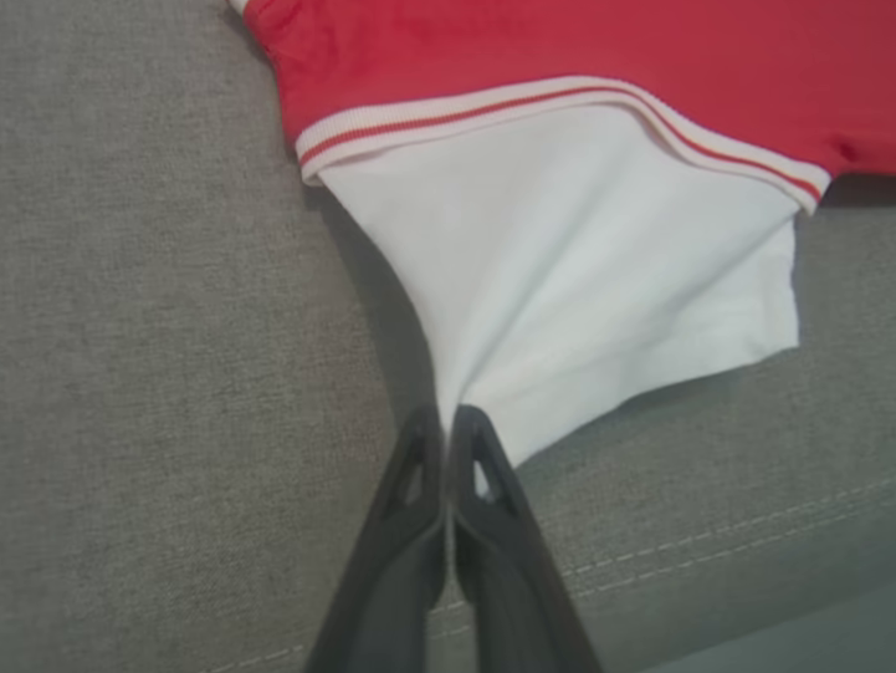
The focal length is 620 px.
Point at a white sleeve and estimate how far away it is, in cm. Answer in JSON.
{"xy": [573, 266], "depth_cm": 15.1}
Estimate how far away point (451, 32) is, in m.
0.20
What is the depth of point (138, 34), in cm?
18.8
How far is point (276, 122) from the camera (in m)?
0.18
